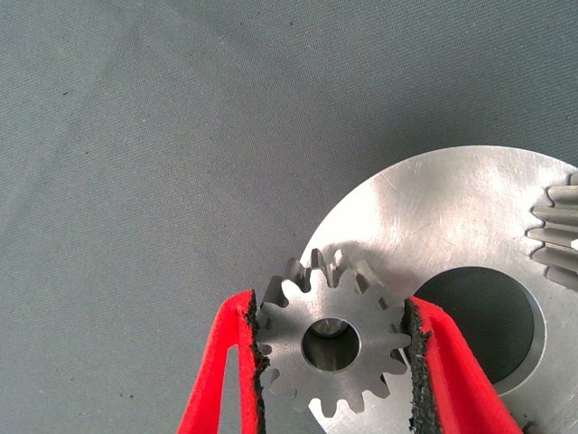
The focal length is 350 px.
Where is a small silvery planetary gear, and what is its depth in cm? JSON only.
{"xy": [330, 339], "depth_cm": 9.6}
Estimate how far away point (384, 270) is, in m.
0.129
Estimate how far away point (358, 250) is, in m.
0.129
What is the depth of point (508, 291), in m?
0.130
